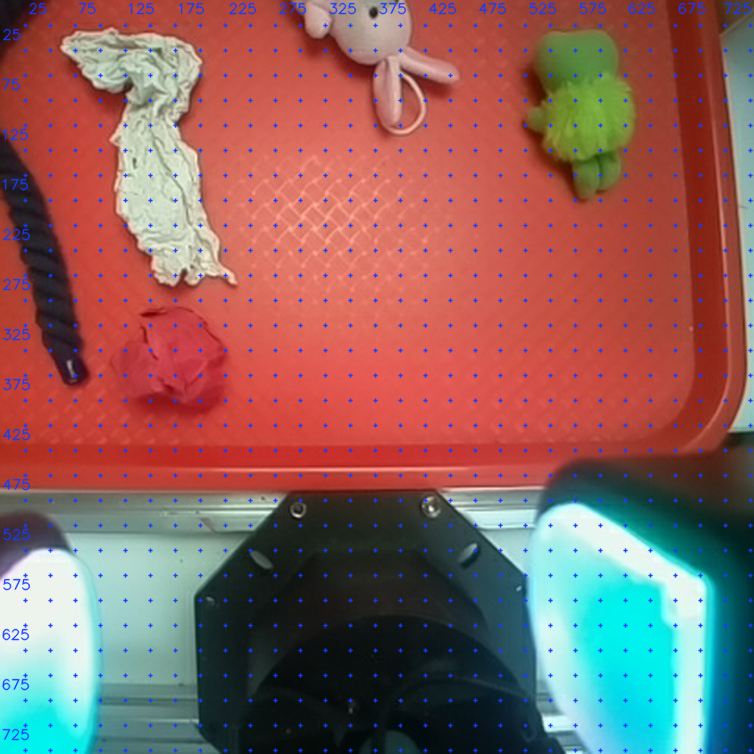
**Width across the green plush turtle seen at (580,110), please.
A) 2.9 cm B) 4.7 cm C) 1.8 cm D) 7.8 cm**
B

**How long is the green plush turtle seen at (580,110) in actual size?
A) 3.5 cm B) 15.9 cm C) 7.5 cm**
C

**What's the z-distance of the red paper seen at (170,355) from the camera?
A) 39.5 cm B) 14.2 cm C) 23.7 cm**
C

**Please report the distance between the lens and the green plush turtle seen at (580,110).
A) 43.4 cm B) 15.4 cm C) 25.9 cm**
C

